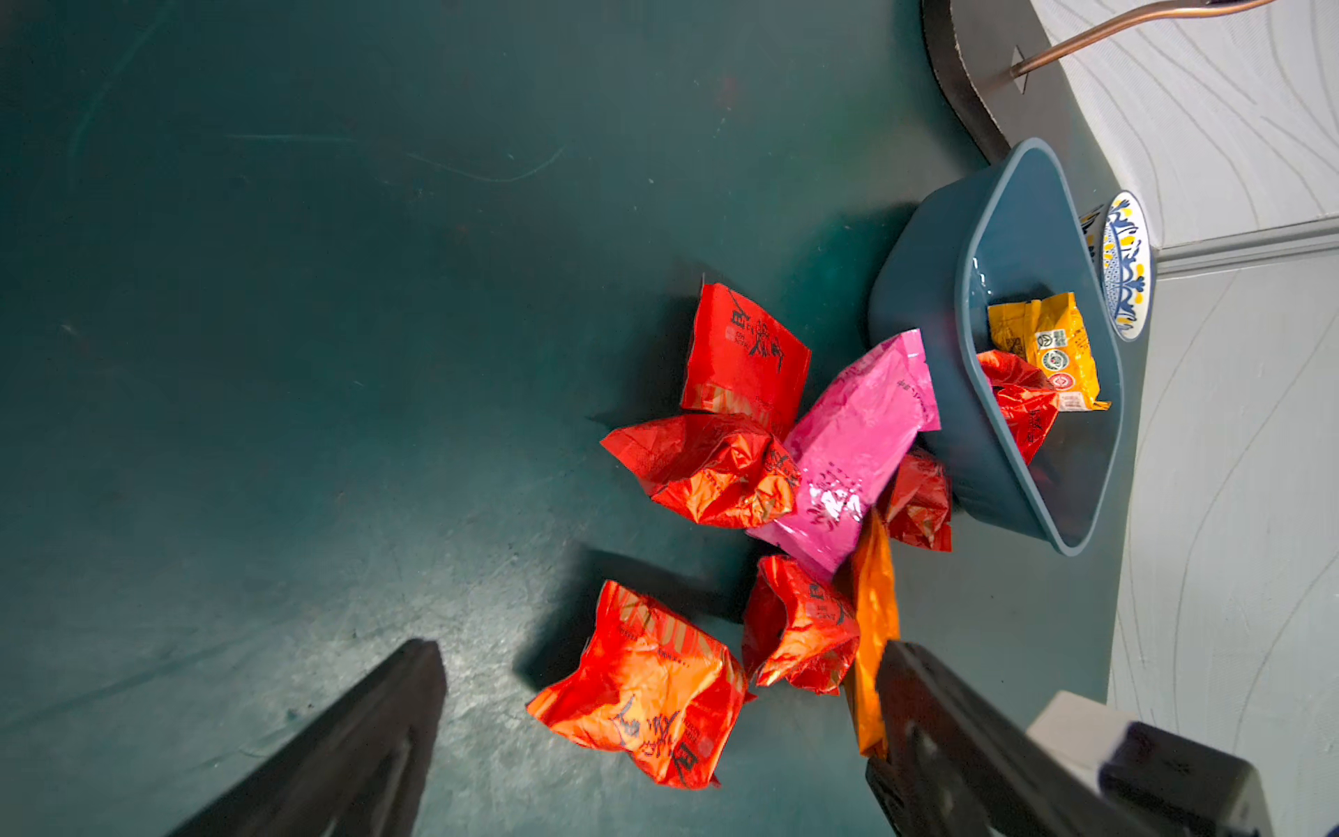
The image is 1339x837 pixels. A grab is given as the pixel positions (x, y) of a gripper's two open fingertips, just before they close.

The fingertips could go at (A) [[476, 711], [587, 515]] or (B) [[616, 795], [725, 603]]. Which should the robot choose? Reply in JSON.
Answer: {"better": "B", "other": "misses"}

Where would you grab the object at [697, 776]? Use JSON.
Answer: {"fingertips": [[587, 760], [681, 583]]}

